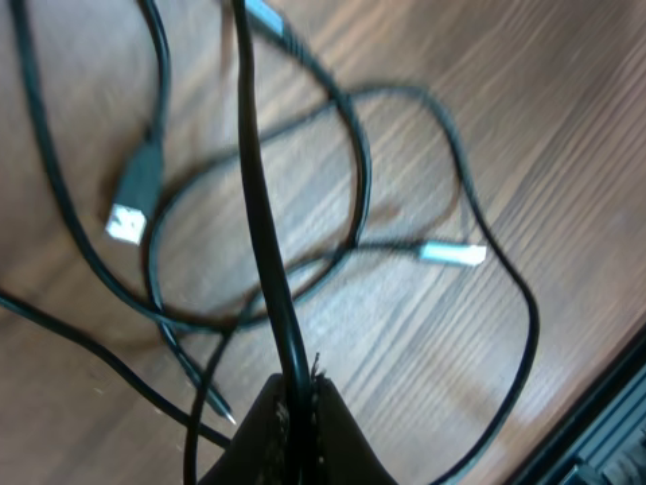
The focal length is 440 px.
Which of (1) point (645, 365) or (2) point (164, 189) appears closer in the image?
(2) point (164, 189)

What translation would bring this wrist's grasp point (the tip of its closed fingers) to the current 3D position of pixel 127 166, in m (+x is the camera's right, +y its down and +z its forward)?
(-0.075, -0.065, 0.078)

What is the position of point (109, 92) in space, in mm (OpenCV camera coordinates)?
(-82, -58, 165)

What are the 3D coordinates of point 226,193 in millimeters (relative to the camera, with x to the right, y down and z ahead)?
(-43, -22, 194)

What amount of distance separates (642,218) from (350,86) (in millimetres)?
243

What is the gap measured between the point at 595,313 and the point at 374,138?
23.1cm

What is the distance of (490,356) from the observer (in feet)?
0.974

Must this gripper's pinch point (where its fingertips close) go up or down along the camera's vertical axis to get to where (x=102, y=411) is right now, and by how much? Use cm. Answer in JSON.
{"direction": "down", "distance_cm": 4.8}

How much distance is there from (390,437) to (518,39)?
245 millimetres

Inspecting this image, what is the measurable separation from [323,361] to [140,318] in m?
0.102

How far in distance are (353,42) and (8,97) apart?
0.139m

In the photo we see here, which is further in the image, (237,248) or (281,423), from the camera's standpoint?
(237,248)

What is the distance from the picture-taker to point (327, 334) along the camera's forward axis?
9.47 inches

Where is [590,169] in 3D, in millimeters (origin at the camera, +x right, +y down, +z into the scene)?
(165, -45, 275)

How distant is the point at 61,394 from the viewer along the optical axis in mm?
195

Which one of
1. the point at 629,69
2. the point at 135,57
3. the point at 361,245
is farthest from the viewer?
the point at 629,69

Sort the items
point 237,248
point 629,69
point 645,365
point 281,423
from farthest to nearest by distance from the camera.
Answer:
point 645,365
point 629,69
point 237,248
point 281,423

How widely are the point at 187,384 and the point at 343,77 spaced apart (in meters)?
0.167

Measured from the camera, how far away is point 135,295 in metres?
0.193

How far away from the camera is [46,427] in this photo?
0.648ft

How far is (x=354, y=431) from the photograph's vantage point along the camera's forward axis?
0.222 ft

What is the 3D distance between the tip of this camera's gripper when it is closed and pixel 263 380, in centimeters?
14.7

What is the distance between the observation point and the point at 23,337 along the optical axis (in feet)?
0.594

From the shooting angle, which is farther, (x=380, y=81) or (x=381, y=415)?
(x=381, y=415)

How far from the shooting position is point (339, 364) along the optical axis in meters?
0.251

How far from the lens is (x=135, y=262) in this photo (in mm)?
189

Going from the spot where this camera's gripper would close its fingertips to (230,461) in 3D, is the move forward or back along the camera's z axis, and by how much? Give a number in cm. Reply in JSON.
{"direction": "back", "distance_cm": 3.7}
